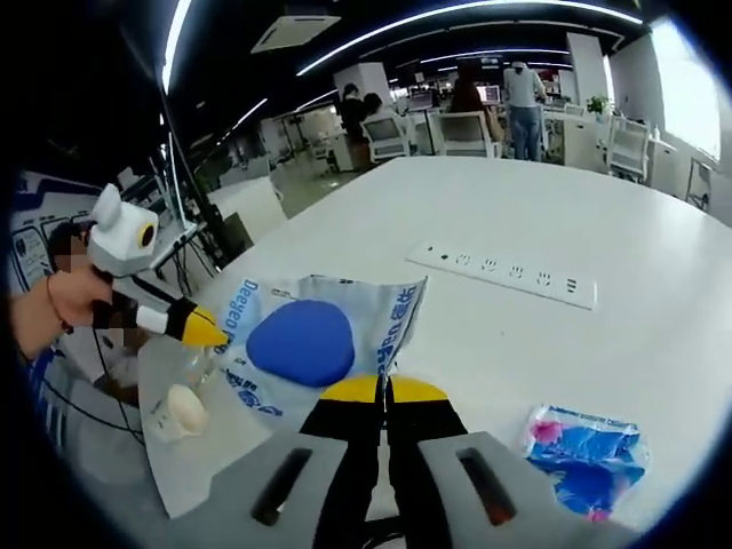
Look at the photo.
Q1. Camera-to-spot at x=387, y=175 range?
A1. 79.2 cm

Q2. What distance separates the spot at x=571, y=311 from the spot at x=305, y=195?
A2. 379.2 cm

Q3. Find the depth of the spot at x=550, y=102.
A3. 246.8 cm

